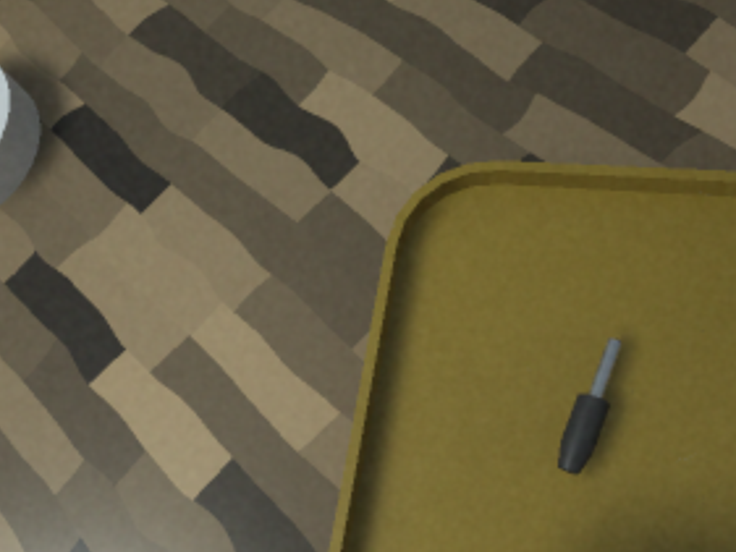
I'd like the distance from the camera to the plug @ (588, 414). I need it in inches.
7.7 inches

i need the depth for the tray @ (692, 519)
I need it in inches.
7.4 inches

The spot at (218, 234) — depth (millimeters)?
251 millimeters

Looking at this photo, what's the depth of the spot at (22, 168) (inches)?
10.8 inches

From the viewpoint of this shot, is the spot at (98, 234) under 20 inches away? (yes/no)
Yes

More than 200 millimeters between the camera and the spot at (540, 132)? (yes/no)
Yes

